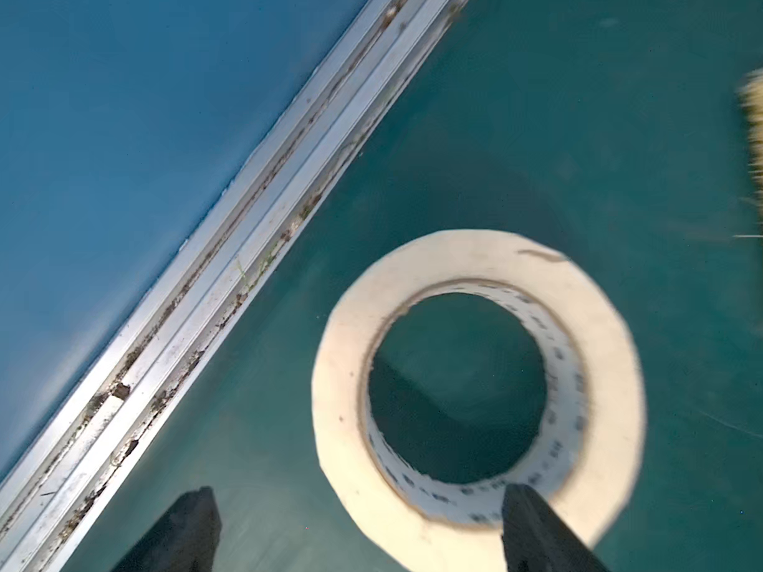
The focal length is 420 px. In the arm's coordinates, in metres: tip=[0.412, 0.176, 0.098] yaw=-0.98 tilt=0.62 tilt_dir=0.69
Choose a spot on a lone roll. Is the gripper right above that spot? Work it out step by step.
Lone roll: pixel (603, 362)
Going straight down, the gripper lands at: (374, 414)
Error right in the image ≈ 0.078 m
Error up in the image ≈ 0.018 m
Image right, in the arm's axes = (cos(yaw), sin(yaw)) = (cos(-0.98), sin(-0.98)) = (0.557, -0.830)
Image up, in the arm's axes = (-sin(yaw), cos(yaw)) = (0.830, 0.557)
Move = error right × image right + error up × image up = 0.078 × (0.557, -0.830) + 0.018 × (0.830, 0.557) = (0.058, -0.055) m
Goal = tip + move = (0.412, 0.176) + (0.058, -0.055) = (0.470, 0.121) m
Length of the move = √(0.058² + (-0.055)²) = 0.080 m
Lined up (within 0.02 m)? 0.080 ≥ 0.02, so no
